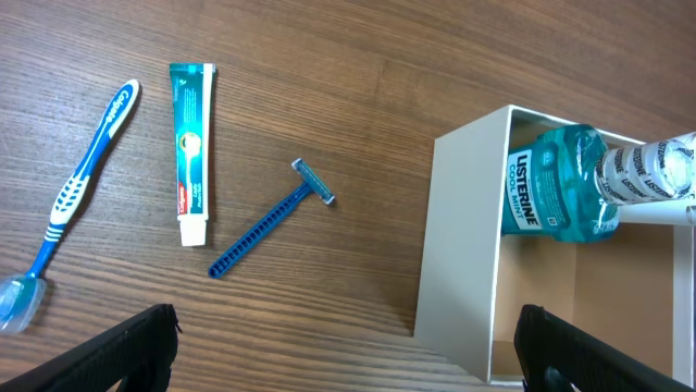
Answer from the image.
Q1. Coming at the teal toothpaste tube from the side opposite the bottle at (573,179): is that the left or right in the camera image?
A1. left

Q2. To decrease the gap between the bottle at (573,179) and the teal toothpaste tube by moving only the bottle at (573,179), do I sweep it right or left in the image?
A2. left

